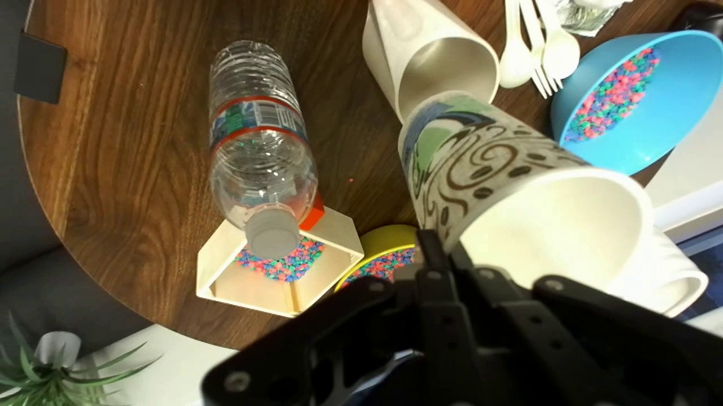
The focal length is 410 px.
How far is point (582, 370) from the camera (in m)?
0.079
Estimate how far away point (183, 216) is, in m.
0.447
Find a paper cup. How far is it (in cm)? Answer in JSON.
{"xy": [545, 215], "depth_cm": 19.1}
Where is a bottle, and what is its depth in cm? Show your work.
Position in the image: (262, 178)
Endpoints: (211, 150), (309, 149)
Size in pixels = sqrt((309 - 211)^2 + (150 - 149)^2) = 98 px
Actual size: about 5.7 cm
Distance from the camera = focal length * actual size / size in pixels = 410 * 5.7 / 98 = 23.8 cm
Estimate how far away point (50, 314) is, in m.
1.104
